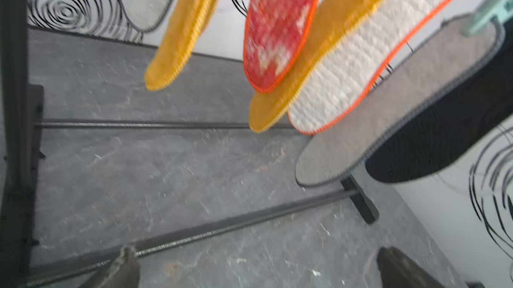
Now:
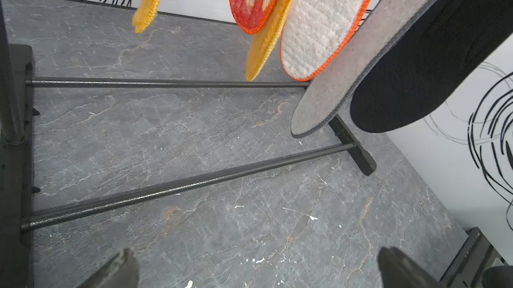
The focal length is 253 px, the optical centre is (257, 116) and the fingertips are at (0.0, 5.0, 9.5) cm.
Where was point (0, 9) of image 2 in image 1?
[26, 66]
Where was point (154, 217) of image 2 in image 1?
[155, 273]
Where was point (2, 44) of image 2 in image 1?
[22, 99]
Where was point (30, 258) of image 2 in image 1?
out of view
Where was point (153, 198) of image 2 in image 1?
[154, 253]
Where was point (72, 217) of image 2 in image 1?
[70, 276]
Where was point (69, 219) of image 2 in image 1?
[67, 277]
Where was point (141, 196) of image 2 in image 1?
[142, 251]
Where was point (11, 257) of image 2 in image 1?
out of view
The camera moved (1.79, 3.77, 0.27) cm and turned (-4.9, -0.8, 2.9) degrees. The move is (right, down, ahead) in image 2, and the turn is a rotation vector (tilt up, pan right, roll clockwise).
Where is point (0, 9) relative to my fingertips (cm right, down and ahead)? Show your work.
In image 1: (26, 66)
Lens distortion: small, but non-square pixels can throw off triangulation
Depth by eye: about 18.8 cm
Right of the camera: about -19.1 cm
Down from the camera: about -7.5 cm
Offset = (right, down, depth) - fingertips = (-19.1, -7.5, 18.8) - (0.0, 5.0, 9.5) = (-19.1, -12.5, 9.3) cm
Between the fingers? no
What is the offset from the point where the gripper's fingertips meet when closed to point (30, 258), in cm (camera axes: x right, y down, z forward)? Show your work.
In image 1: out of view, so can't triangulate
Depth by eye: about 23.4 cm
Right of the camera: about -21.1 cm
Down from the camera: about 12.4 cm
Offset = (right, down, depth) - fingertips = (-21.1, 12.4, 23.4) - (0.0, 5.0, 9.5) = (-21.1, 7.4, 13.9) cm
Between the fingers? no
